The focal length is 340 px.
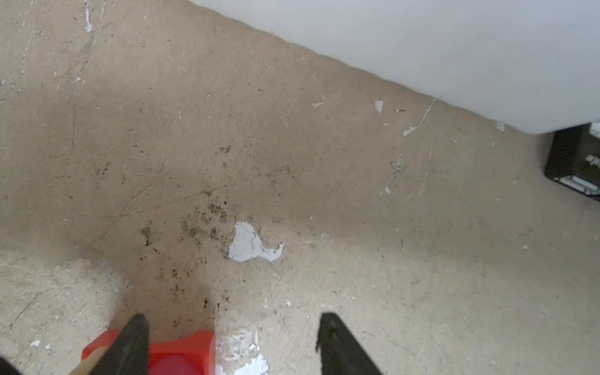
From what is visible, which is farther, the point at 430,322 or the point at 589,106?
the point at 430,322

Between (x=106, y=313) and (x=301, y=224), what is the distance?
0.119 meters

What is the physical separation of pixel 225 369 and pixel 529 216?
0.617ft

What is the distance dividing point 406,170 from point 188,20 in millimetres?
161

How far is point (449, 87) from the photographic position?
193mm

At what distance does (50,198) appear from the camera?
0.177 meters

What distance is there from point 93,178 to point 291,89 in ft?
0.430

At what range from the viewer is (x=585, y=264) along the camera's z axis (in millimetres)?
226

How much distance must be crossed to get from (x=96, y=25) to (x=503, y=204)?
26.8 centimetres

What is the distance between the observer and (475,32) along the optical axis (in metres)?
0.144

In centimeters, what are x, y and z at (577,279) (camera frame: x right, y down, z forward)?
(14.6, 4.4, 22.5)

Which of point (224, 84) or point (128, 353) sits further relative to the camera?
point (224, 84)

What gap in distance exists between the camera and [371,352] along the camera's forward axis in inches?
7.98

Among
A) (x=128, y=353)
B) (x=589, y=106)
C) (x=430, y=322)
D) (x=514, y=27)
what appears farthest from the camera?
(x=430, y=322)

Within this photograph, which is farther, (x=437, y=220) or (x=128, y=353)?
(x=437, y=220)

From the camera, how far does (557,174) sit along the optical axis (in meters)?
0.219

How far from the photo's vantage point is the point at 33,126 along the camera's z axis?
0.178m

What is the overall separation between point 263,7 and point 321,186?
0.100m

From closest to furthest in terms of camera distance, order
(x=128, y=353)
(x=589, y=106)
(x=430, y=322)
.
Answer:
(x=128, y=353)
(x=589, y=106)
(x=430, y=322)

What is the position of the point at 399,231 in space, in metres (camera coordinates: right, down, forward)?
(0.053, 0.022, 0.210)

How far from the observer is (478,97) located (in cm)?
19.4

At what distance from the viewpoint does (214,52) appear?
20.0 cm

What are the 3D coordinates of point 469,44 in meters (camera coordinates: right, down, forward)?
(0.069, -0.057, 0.152)
